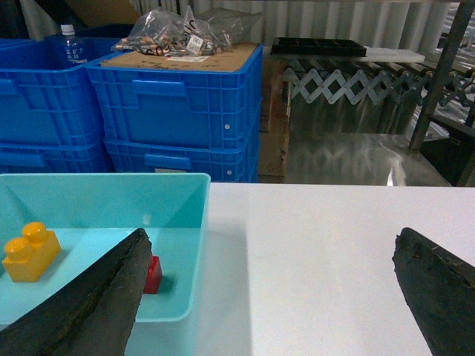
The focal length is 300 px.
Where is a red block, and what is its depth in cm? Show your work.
Position in the image: (154, 274)
Edges: (150, 293), (158, 258)
Size in pixels = √((158 - 150)² + (293 - 258)²) = 36 px
True size ≈ 4.3 cm
Depth = focal length · true size / size in pixels = 300 · 4.3 / 36 = 35.8 cm
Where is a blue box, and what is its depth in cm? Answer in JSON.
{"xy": [194, 109], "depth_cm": 58.7}
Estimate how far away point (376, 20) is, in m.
1.787
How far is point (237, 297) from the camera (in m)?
0.377
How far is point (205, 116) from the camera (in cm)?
59.2
